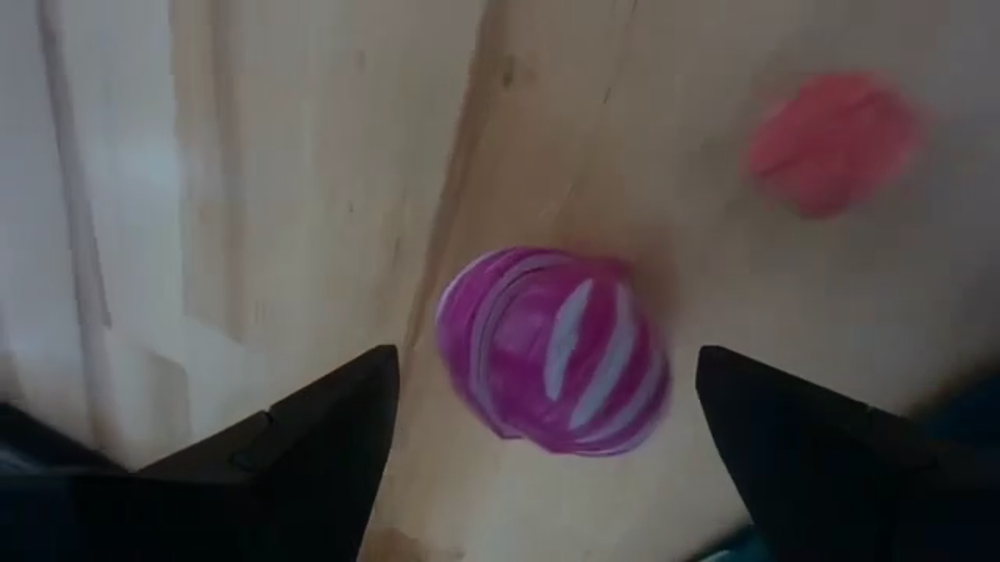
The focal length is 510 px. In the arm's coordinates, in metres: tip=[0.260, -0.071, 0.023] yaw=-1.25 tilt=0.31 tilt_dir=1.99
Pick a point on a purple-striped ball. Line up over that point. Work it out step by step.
Purple-striped ball: pixel (557, 352)
Going straight down, the gripper lands at: (550, 374)
Error right in the picture ≈ 0.001 m
Error up in the picture ≈ 0.007 m
Picture right, in the arm's axes = (cos(yaw), sin(yaw)) = (cos(-1.25), sin(-1.25)) = (0.315, -0.949)
Picture up, in the arm's axes = (-sin(yaw), cos(yaw)) = (0.949, 0.315)
Move = error right · picture right + error up · picture up = 0.001 · (0.315, -0.949) + 0.007 · (0.949, 0.315) = (0.007, 0.001) m
Target = tip + move = (0.260, -0.071) + (0.007, 0.001) = (0.267, -0.070) m
Length of the move = √(0.007² + 0.001²) = 0.007 m
Lined up before the move (within 0.02 m)? 0.007 < 0.02, so yes
